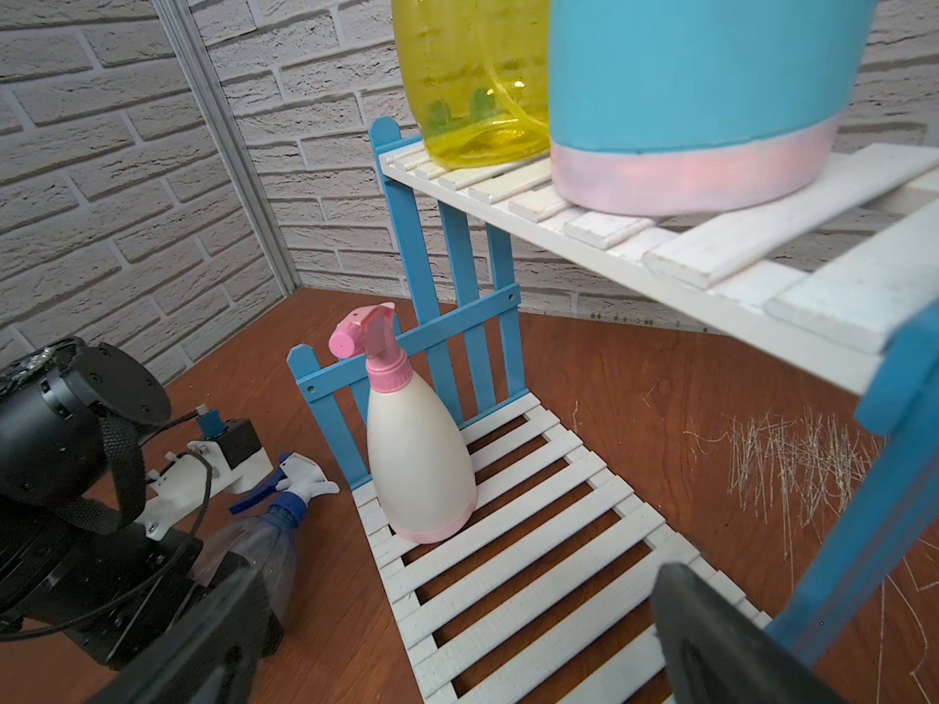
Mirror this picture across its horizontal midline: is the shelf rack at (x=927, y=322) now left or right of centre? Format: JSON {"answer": "right"}
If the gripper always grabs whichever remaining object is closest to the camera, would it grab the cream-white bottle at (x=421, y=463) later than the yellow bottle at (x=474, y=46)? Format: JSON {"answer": "yes"}
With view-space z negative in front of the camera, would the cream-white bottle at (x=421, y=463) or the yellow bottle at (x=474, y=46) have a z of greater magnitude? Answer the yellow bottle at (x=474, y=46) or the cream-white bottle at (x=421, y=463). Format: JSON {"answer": "the cream-white bottle"}
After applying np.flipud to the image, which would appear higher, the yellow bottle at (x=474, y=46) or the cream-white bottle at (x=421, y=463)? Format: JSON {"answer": "the cream-white bottle"}
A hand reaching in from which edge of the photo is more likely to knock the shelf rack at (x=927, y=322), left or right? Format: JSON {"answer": "right"}
